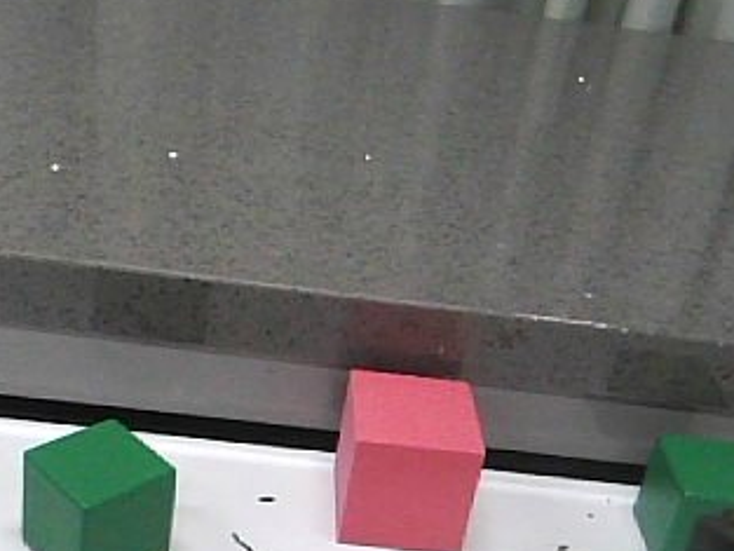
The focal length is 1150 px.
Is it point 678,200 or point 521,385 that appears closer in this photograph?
point 521,385

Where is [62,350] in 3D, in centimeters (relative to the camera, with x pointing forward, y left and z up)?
(57.3, 15.4, -3.8)

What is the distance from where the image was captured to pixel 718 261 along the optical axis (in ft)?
2.18

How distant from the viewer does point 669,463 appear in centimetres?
55.9

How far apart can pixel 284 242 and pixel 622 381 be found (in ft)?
0.61

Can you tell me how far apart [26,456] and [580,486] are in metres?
0.29

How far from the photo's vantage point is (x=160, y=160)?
2.202 ft

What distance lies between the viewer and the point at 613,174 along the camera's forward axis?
2.521 ft

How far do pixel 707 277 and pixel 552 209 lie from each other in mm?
101

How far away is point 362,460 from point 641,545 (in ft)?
0.52

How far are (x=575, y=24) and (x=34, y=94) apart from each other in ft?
1.92

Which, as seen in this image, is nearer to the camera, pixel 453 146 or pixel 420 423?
pixel 420 423

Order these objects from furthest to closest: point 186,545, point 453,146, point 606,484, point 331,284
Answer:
1. point 453,146
2. point 606,484
3. point 331,284
4. point 186,545

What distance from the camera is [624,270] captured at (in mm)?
634

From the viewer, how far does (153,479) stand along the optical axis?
481mm

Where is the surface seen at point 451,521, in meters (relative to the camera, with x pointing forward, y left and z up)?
(0.536, -0.039, -0.115)

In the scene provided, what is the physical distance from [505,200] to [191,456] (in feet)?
0.82

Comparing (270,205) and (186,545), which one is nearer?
(186,545)

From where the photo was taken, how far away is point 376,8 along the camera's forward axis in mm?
1077

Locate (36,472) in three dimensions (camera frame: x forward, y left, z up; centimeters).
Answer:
(47.8, 14.0, -8.3)

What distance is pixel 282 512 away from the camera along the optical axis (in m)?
0.55

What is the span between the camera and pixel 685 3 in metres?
1.19

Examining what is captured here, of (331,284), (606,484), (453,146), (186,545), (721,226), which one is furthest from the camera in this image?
(453,146)
